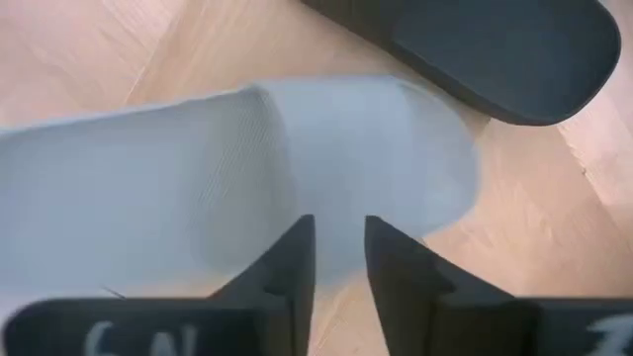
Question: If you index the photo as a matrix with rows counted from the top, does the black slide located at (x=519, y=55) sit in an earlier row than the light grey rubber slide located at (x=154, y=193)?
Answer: Yes.

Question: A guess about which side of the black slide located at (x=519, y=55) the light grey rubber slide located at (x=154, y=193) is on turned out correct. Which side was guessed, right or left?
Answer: Left.

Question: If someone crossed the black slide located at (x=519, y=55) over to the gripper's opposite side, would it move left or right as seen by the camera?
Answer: Left.

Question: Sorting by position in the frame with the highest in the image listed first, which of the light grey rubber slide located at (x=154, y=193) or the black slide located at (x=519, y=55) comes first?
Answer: The black slide.

